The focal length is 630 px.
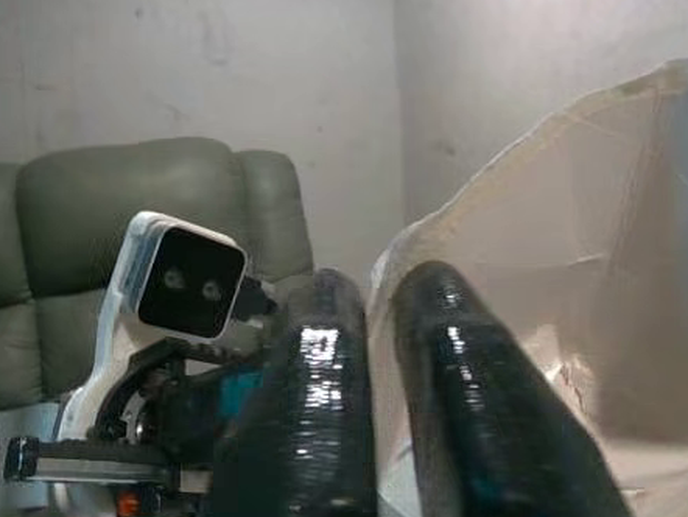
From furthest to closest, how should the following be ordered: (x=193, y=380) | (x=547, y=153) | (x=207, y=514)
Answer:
(x=193, y=380)
(x=547, y=153)
(x=207, y=514)

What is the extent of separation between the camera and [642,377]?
148mm

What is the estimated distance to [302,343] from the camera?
7.1 cm

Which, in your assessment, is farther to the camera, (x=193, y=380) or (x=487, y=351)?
(x=193, y=380)

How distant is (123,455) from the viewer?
0.205 m

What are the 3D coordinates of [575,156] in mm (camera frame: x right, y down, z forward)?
(49, -22, 134)

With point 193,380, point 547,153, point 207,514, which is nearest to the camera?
point 207,514

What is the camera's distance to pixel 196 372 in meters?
0.243

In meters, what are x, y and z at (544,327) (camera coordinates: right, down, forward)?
(0.046, 0.016, 0.147)

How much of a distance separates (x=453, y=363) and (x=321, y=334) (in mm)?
15

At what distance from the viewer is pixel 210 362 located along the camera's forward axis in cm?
24.4

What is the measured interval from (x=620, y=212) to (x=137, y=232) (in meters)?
0.178

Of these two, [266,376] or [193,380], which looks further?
[193,380]

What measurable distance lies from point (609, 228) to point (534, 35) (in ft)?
3.255

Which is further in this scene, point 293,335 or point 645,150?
point 645,150

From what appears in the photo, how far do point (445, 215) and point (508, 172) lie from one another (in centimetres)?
2.0

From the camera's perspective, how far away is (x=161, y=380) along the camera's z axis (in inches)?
9.08

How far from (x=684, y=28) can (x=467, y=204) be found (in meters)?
0.887

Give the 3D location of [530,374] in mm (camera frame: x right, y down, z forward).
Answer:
(20, 12, 67)

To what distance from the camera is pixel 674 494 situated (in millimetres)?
134

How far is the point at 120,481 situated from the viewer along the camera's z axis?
209 mm

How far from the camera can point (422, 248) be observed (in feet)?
0.359

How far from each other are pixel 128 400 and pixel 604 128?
187 mm
